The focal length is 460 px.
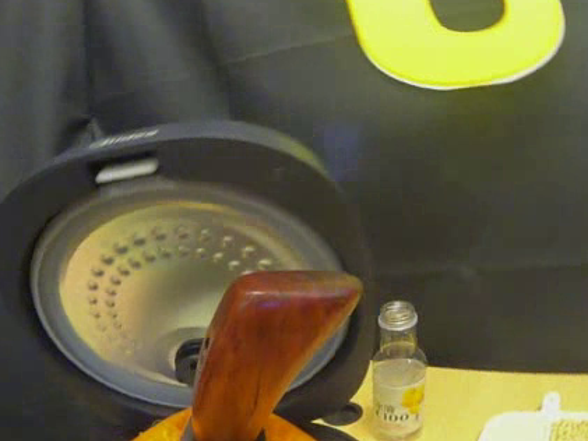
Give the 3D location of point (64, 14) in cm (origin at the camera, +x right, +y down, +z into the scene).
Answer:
(-48.0, -52.0, 77.4)

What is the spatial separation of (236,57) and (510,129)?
0.44 m

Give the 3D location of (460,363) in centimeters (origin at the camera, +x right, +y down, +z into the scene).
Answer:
(27.5, 25.7, 64.6)

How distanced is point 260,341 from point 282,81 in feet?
2.05

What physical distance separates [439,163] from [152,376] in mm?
477

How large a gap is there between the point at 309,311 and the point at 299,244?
0.449 feet

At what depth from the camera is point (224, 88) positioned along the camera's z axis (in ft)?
2.29

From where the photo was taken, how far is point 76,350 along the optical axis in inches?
10.68

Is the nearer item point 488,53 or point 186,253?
point 186,253

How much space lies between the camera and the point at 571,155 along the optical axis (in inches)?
20.16

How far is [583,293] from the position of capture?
53.9 cm

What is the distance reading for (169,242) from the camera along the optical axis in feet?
0.75

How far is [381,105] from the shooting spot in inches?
23.71

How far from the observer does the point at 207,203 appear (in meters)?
0.21

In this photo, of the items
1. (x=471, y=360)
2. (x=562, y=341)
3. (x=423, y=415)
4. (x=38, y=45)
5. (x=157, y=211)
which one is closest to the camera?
(x=157, y=211)

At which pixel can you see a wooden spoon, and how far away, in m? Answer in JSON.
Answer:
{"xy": [250, 353], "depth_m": 0.092}

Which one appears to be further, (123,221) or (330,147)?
(330,147)

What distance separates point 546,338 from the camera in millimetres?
576
